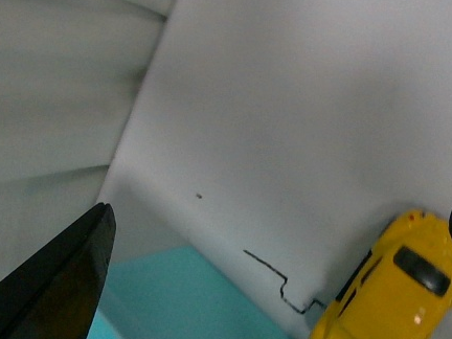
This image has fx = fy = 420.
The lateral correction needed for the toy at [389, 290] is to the right.
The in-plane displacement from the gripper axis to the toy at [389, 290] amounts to 2.5 inches to the right and 3.9 inches down.
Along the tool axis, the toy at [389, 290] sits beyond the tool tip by 2.0 inches.
